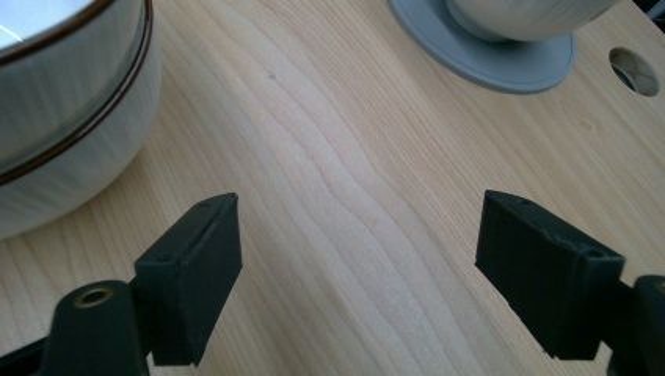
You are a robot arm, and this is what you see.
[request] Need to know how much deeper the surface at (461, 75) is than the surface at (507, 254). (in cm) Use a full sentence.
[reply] From the viewpoint, the surface at (461, 75) is farther than the surface at (507, 254) by approximately 13.4 cm.
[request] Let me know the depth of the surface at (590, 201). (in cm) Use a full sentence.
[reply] Along the camera's viewing axis, the surface at (590, 201) is 21.0 cm out.
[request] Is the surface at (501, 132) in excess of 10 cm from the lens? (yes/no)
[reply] yes
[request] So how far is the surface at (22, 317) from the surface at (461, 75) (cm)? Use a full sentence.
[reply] The direct distance between the surface at (22, 317) and the surface at (461, 75) works out to 24.4 cm.
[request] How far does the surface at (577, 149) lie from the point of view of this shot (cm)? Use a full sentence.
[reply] The depth at the surface at (577, 149) is 22.5 cm.
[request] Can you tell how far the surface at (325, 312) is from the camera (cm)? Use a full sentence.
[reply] The depth at the surface at (325, 312) is 14.3 cm.
